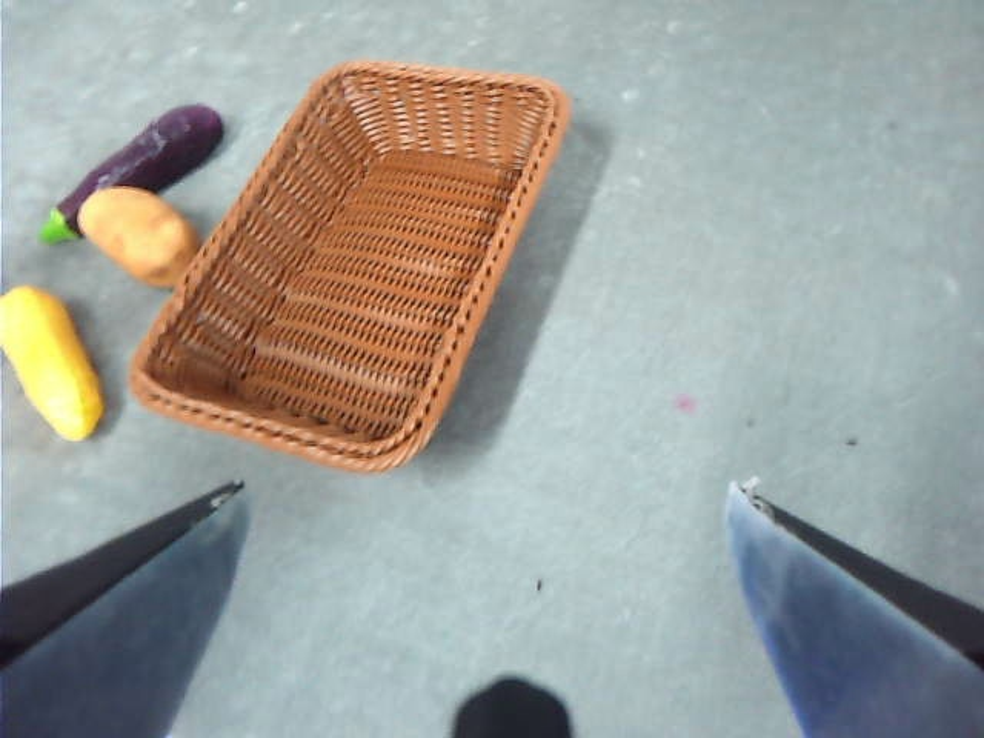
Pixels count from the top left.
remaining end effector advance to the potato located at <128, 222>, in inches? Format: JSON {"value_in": 14.2}
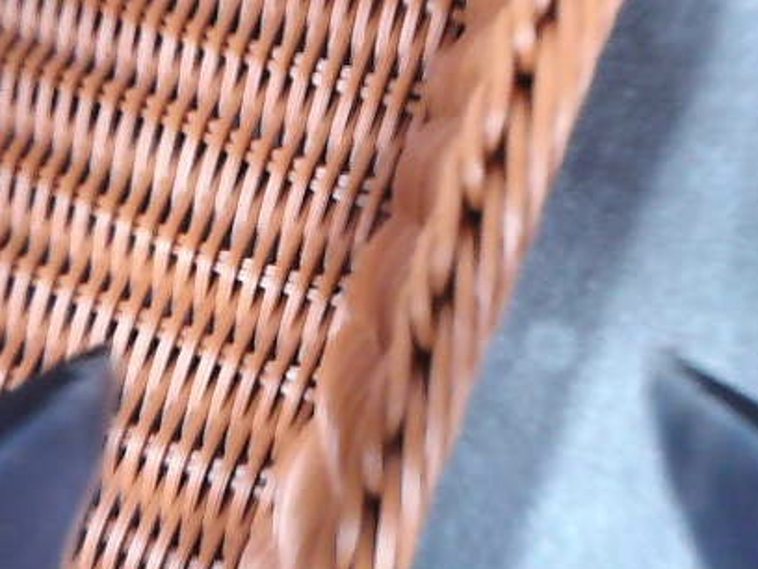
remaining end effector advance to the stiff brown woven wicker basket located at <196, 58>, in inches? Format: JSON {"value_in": 2.7}
